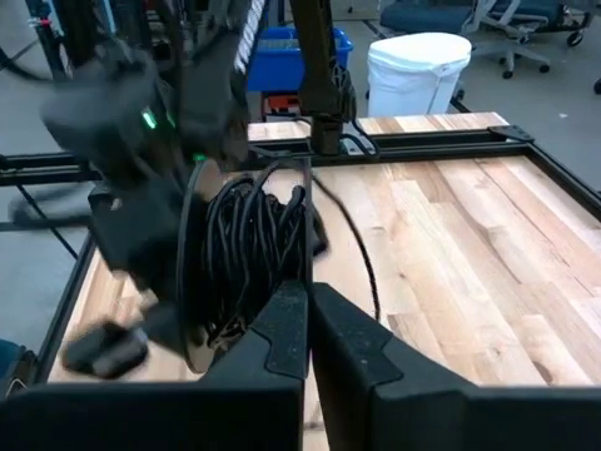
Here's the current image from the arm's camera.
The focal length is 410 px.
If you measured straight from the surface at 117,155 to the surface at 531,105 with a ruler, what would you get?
approximately 128 in
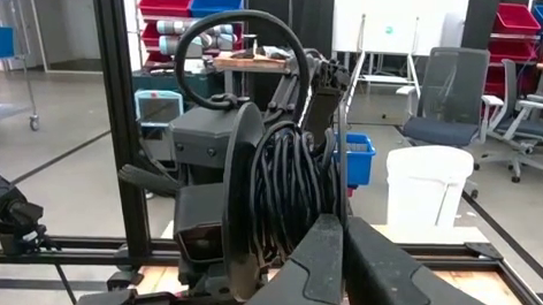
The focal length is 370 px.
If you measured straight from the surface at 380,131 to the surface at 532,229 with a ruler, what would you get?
approximately 95 in
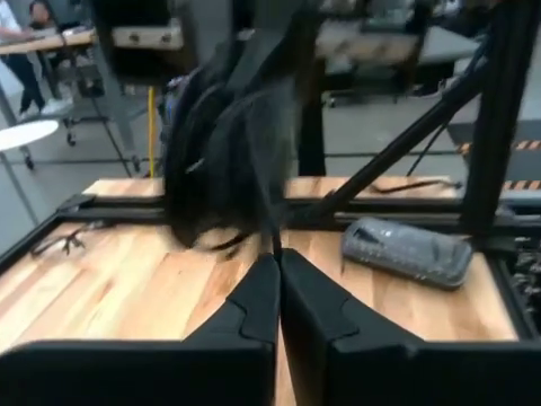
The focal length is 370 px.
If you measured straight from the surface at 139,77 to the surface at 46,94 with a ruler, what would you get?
approximately 158 in
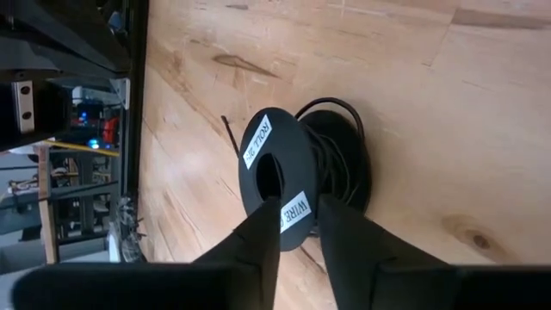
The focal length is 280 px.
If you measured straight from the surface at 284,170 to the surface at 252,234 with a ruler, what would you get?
approximately 2 in
